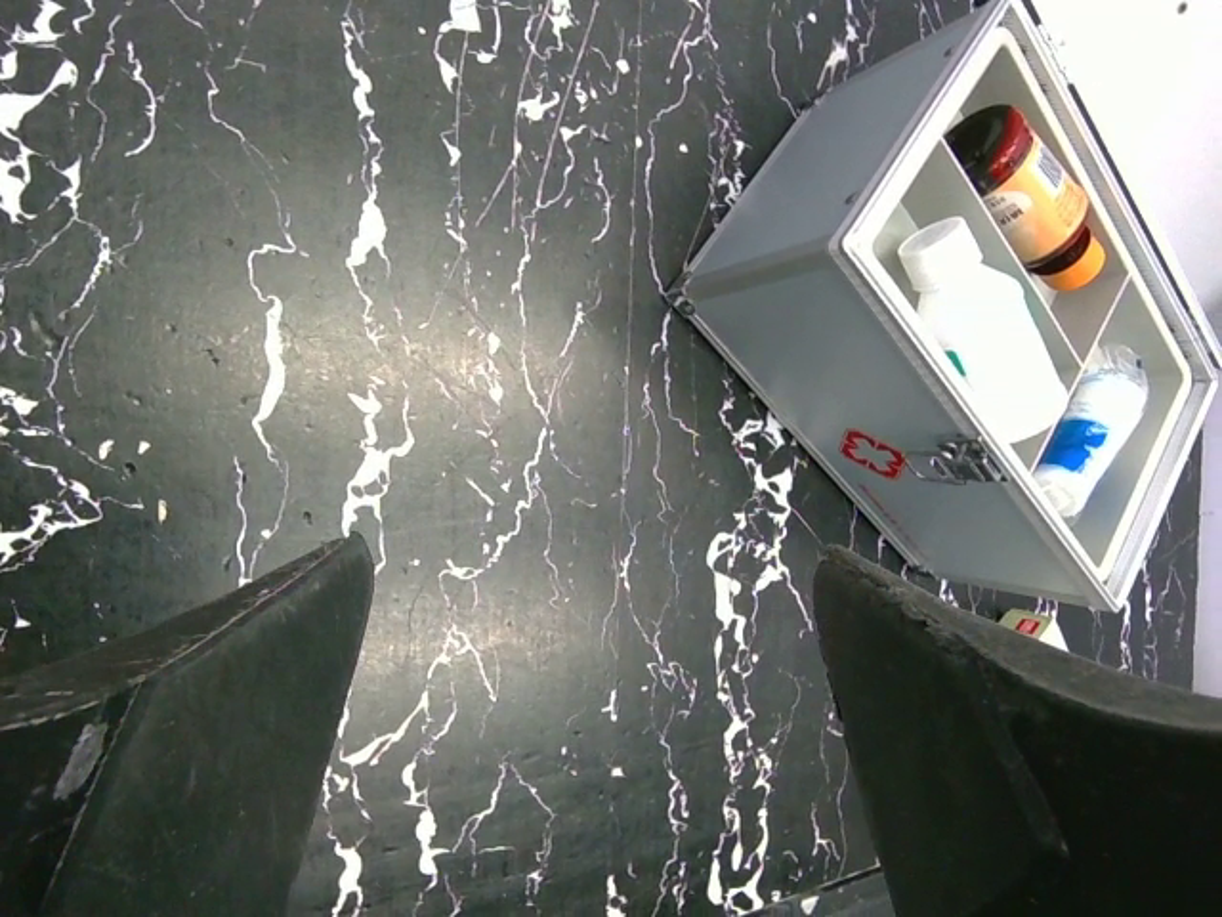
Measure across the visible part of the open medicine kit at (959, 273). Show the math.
Real span ≈ 27.6 cm
Edges: (811, 108), (1166, 503)
Span in the image = √((1166 - 811)² + (503 - 108)²) = 531 px
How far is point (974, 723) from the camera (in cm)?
8.5
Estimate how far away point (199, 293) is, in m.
0.28
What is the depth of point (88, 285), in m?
0.26
